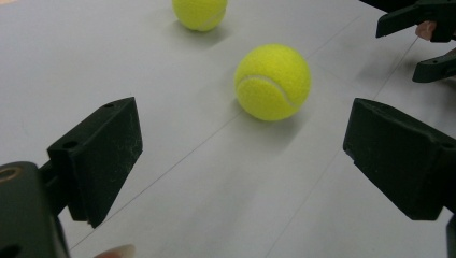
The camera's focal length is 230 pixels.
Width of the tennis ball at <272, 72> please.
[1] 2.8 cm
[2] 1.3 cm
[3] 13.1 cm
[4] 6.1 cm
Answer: 4
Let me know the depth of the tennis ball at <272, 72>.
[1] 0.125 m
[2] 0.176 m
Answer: 2
